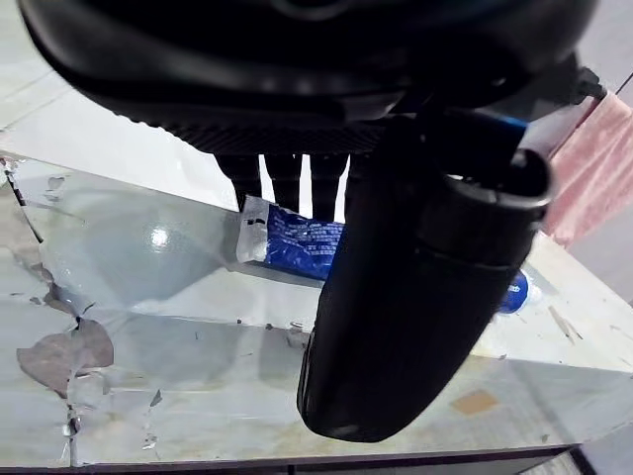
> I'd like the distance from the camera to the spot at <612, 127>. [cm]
59.9 cm
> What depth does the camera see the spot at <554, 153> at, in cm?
62.9 cm
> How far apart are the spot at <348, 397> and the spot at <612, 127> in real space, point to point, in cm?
82.6 cm
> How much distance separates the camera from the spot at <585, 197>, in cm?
70.3 cm
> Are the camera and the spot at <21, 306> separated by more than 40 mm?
yes
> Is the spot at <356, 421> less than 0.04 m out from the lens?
no
